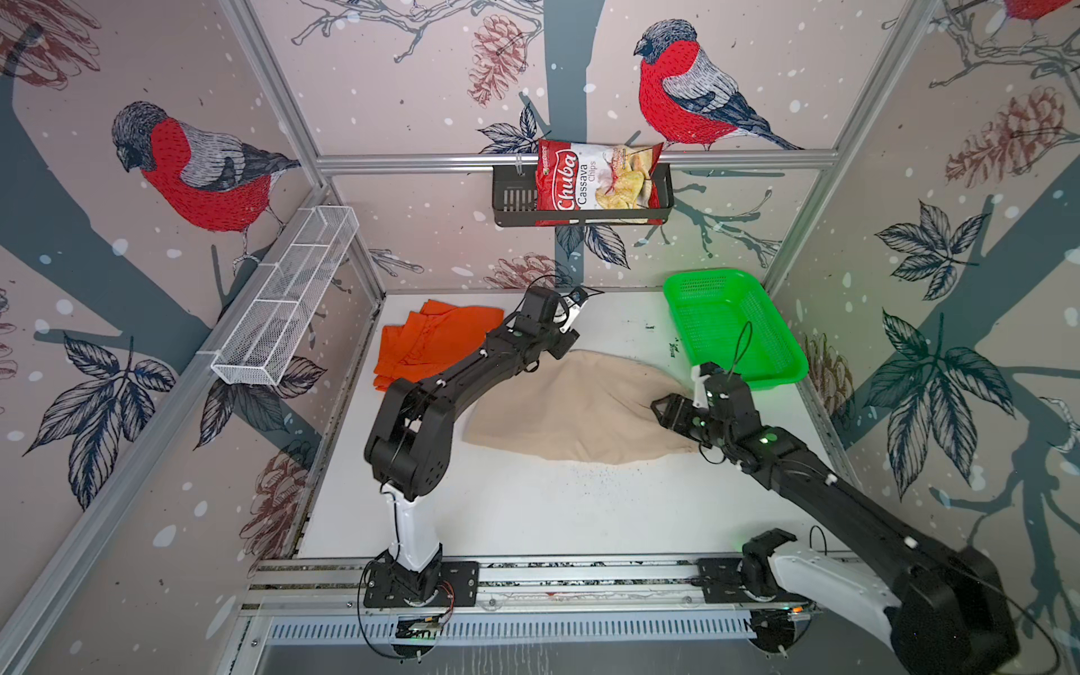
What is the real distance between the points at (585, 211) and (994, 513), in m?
0.86
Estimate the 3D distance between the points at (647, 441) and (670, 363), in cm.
25.6
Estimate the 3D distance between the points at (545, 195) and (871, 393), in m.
0.82
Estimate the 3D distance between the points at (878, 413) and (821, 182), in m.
0.55
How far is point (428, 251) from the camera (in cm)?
116.9
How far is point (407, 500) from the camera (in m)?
0.52
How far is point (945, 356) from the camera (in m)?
0.70
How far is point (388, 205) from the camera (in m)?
1.07
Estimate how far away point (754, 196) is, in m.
1.04
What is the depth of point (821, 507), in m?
0.51
